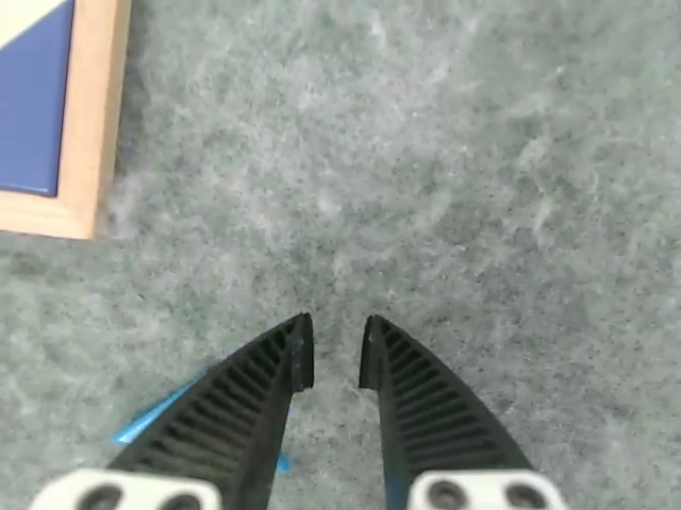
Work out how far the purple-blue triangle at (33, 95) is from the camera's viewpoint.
4.7 inches

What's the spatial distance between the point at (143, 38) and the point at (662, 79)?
5.8 inches

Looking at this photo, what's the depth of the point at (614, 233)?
5.7 inches

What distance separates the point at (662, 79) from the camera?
5.5 inches

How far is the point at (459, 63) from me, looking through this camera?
5.3 inches

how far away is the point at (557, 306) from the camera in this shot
5.7 inches

